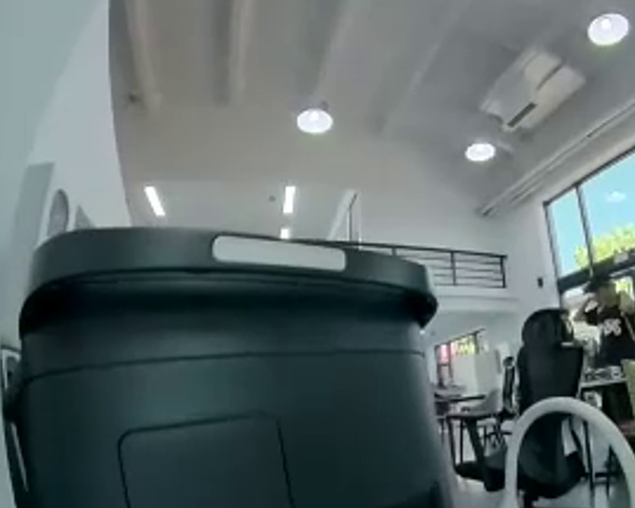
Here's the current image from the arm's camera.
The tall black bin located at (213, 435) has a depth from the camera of 0.33 m.
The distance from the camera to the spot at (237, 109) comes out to 6.15 m.
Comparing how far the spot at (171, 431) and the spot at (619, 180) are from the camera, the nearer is the spot at (171, 431).
